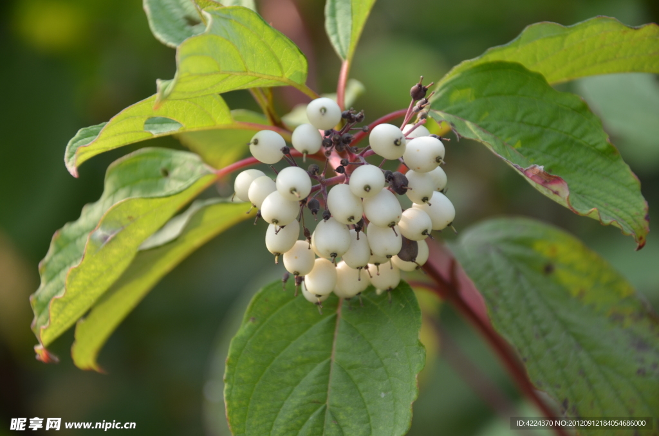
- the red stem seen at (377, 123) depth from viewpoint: 0.141 m
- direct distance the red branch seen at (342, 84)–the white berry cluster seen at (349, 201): 0.042 m
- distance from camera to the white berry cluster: 0.125 m
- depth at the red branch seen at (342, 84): 0.158 m
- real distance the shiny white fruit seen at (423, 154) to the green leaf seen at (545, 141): 0.027 m
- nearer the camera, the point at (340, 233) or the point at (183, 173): the point at (340, 233)
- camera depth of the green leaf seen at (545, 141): 0.136 m
